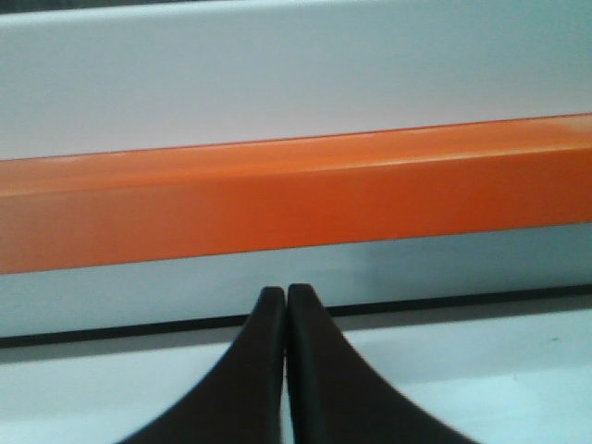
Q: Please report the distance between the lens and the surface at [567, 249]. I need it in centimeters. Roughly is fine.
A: 16 centimeters
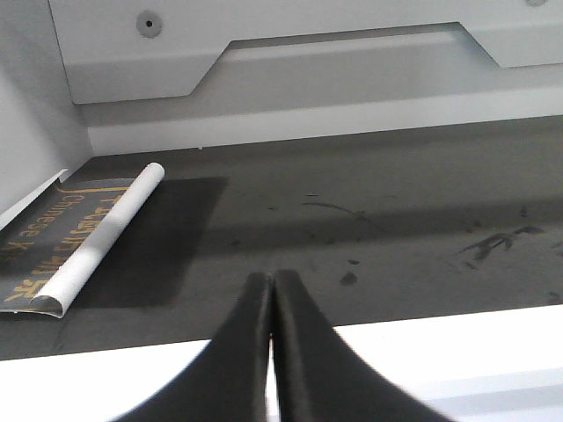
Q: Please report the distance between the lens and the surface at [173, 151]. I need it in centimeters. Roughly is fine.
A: 101 centimeters
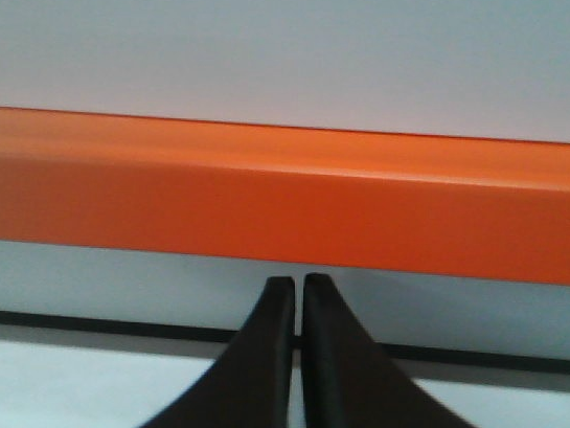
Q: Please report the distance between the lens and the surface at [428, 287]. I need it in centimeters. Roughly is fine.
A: 15 centimeters
